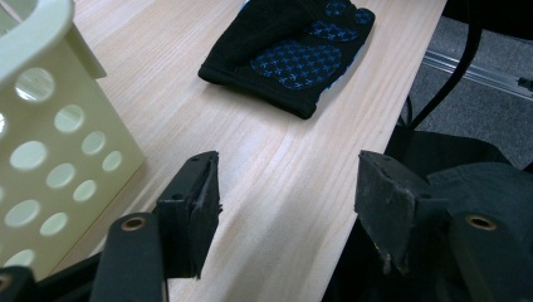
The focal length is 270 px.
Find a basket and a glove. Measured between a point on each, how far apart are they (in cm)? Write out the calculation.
Basket: at (71, 155), depth: about 9.3 cm
Glove: at (287, 47), depth: about 17.2 cm
Offset across the image: about 10.5 cm
Depth offset = 17.2 - 9.3 = 7.9 cm
Straight-line distance = sqrt(offset across the image^2 + depth offset^2) = sqrt(10.5^2 + 7.9^2) = 13.1 cm
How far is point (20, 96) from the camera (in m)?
0.070
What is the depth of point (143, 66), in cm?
17.2
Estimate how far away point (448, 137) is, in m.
0.278
